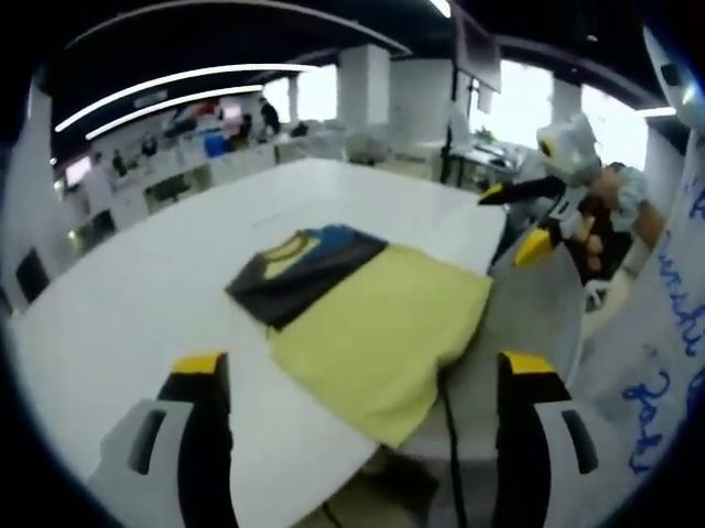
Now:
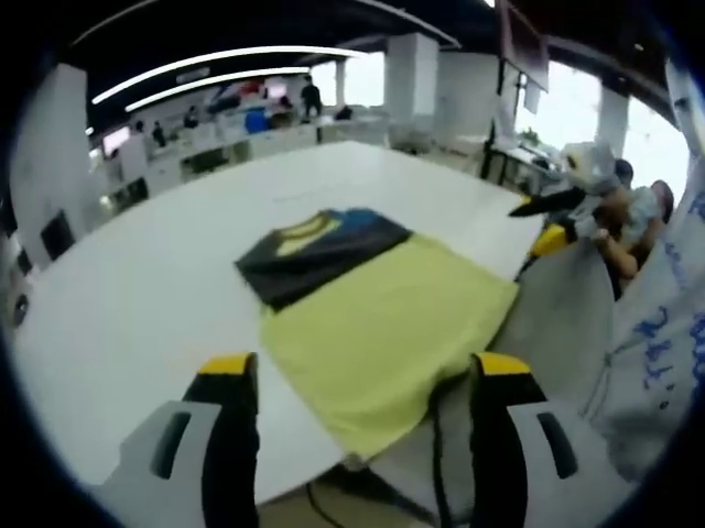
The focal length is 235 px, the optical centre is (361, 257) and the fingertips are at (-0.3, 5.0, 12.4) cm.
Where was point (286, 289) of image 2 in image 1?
[282, 309]
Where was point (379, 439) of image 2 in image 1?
[403, 427]
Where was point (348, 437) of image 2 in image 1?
[373, 432]
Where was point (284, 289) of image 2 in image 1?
[280, 309]
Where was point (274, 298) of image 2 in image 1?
[273, 318]
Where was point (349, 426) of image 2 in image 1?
[372, 422]
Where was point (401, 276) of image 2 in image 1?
[386, 284]
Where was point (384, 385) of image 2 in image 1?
[394, 380]
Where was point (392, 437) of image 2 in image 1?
[413, 423]
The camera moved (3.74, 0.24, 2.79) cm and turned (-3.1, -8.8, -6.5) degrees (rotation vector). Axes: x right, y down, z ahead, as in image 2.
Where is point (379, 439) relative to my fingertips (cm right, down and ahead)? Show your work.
Match in image 1: (403, 427)
Lens distortion: large, but it has little effect on this depth
Corrected for the turn = (403, 427) rotated by (3.1, 8.8, 6.5) degrees = (420, 419)
Disparity in x = 420 - 379 = 41 px
Pixels from centre = 420 - 361 = 59 px
Depth = (focal length * move right - pixels from centre * move ahead) / disparity = (235 * 3.74 - 59 * 2.79) / 41 = (878.9 - 164.61) / 41 = 714.29 / 41 = 17.4 cm
Right of the camera ≈ 1.7 cm
Down from the camera ≈ 17.3 cm
From the fingertips = (right, down, depth) - fingertips = (1.7, 17.3, 17.4) - (-0.3, 5.0, 12.4) = (2.0, 12.3, 5.0) cm
Between the fingers? no
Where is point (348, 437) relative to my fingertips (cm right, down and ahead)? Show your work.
Match in image 1: (373, 432)
Lens distortion: large, but it has little effect on this depth
Corrected for the turn = (373, 432) rotated by (3.1, 8.8, 6.5) degrees = (390, 417)
Disparity in x = 390 - 348 = 42 px
Pixels from centre = 390 - 361 = 29 px
Depth = (focal length * move right - pixels from centre * move ahead) / disparity = (235 * 3.74 - 29 * 2.79) / 42 = (878.9 - 80.91) / 42 = 797.99 / 42 = 19.0 cm
Right of the camera ≈ -1.4 cm
Down from the camera ≈ 18.5 cm
From the fingertips = (right, down, depth) - fingertips = (-1.4, 18.5, 19.0) - (-0.3, 5.0, 12.4) = (-1.1, 13.5, 6.6) cm
Between the fingers? no
